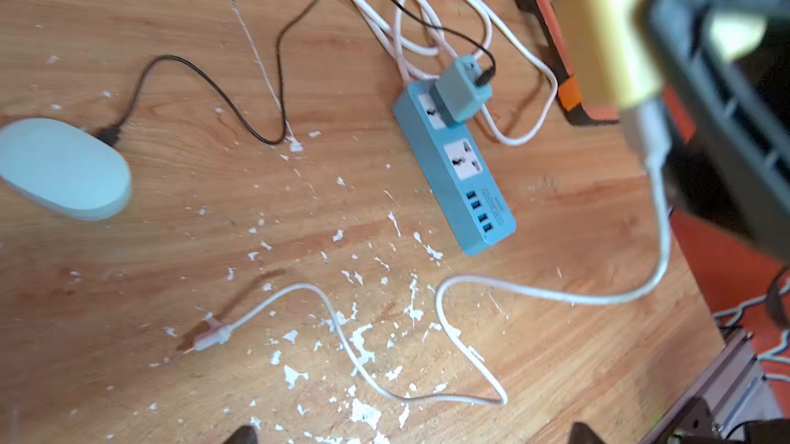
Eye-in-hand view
Prompt: If you crop this photo a little at a time from the bottom edge, which of the grey adapter or the blue power strip gets cut off first?
Response: the blue power strip

Prompt: If fog creeps into the image from the bottom edge, which of the grey adapter or the blue power strip is swallowed first?
Response: the blue power strip

Prompt: If only the gripper can be moved, which way, right or left, should it go in the camera image to line up with the blue power strip?
Response: right

